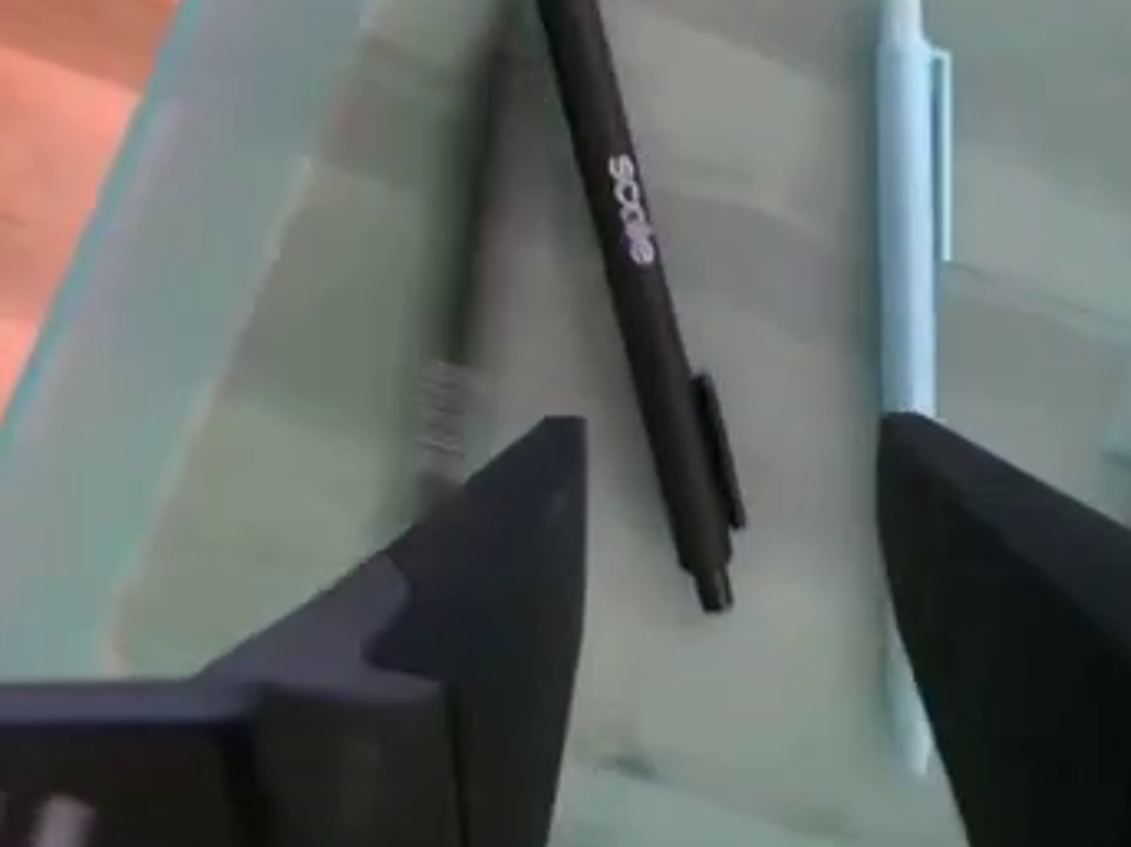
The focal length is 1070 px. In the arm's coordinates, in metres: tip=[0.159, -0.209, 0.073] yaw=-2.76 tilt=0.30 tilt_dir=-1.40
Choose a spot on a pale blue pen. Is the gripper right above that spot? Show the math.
Pale blue pen: at (908, 245)
Spot straight below the gripper: (674, 353)
Gap right in the picture ≈ 0.042 m
Gap up in the picture ≈ 0.019 m
Picture right, in the arm's axes = (cos(yaw), sin(yaw)) = (cos(-2.76), sin(-2.76)) = (-0.928, -0.372)
Picture up, in the arm's axes = (-sin(yaw), cos(yaw)) = (0.372, -0.928)
Move = gap right × picture right + gap up × picture up = 0.042 × (-0.928, -0.372) + 0.019 × (0.372, -0.928) = (-0.032, -0.033) m
Goal = tip + move = (0.159, -0.209) + (-0.032, -0.033) = (0.127, -0.242) m
Distance to move = √((-0.032)² + (-0.033)²) = 0.046 m
Lined up (within 0.02 m)? 0.046 ≥ 0.02, so no
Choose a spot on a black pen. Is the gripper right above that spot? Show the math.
Black pen: at (624, 205)
Spot straight below the gripper: (674, 353)
Gap right in the picture ≈ -0.008 m
Gap up in the picture ≈ 0.026 m
Picture right, in the arm's axes = (cos(yaw), sin(yaw)) = (cos(-2.76), sin(-2.76)) = (-0.928, -0.372)
Picture up, in the arm's axes = (-sin(yaw), cos(yaw)) = (0.372, -0.928)
Move = gap right × picture right + gap up × picture up = -0.008 × (-0.928, -0.372) + 0.026 × (0.372, -0.928) = (0.017, -0.021) m
Goal = tip + move = (0.159, -0.209) + (0.017, -0.021) = (0.176, -0.230) m
Distance to move = √(0.017² + (-0.021)²) = 0.027 m
Lined up (within 0.02 m)? 0.027 ≥ 0.02, so no
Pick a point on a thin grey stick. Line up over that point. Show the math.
Thin grey stick: at (459, 324)
Spot straight below the gripper: (674, 353)
Gap right in the picture ≈ -0.037 m
Gap up in the picture ≈ 0.004 m
Picture right, in the arm's axes = (cos(yaw), sin(yaw)) = (cos(-2.76), sin(-2.76)) = (-0.928, -0.372)
Picture up, in the arm's axes = (-sin(yaw), cos(yaw)) = (0.372, -0.928)
Move = gap right × picture right + gap up × picture up = -0.037 × (-0.928, -0.372) + 0.004 × (0.372, -0.928) = (0.036, 0.010) m
Goal = tip + move = (0.159, -0.209) + (0.036, 0.010) = (0.195, -0.199) m
Distance to move = √(0.036² + 0.010²) = 0.037 m
Lined up to begin with (within 0.02 m)? 0.037 ≥ 0.02, so no
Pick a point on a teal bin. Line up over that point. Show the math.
Teal bin: at (281, 110)
Spot straight below the gripper: (674, 353)
Gap right in the picture ≈ -0.067 m
Gap up in the picture ≈ 0.042 m
Picture right, in the arm's axes = (cos(yaw), sin(yaw)) = (cos(-2.76), sin(-2.76)) = (-0.928, -0.372)
Picture up, in the arm's axes = (-sin(yaw), cos(yaw)) = (0.372, -0.928)
Move = gap right × picture right + gap up × picture up = -0.067 × (-0.928, -0.372) + 0.042 × (0.372, -0.928) = (0.078, -0.014) m
Goal = tip + move = (0.159, -0.209) + (0.078, -0.014) = (0.237, -0.223) m
Distance to move = √(0.078² + (-0.014)²) = 0.079 m
Lined up to begin with (within 0.02 m)? 0.079 ≥ 0.02, so no
